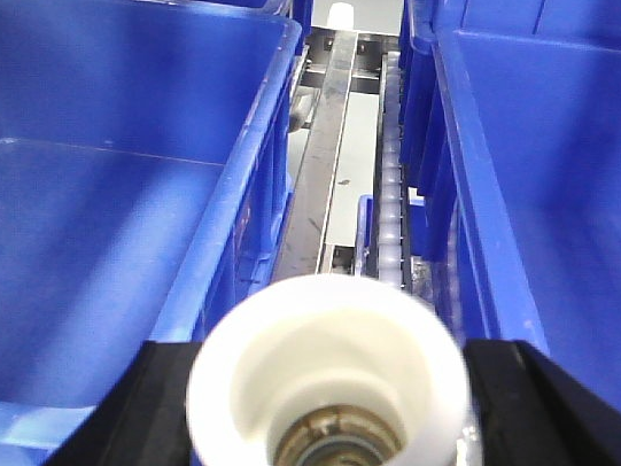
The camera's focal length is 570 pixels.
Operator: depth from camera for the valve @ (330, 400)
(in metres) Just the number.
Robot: 0.108
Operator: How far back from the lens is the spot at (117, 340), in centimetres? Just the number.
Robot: 42.8
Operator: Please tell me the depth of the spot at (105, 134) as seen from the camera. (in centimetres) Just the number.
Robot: 60.5
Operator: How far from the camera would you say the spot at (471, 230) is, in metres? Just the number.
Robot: 0.302
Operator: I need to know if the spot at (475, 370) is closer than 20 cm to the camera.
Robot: Yes.
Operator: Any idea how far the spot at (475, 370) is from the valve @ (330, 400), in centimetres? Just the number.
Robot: 2.8
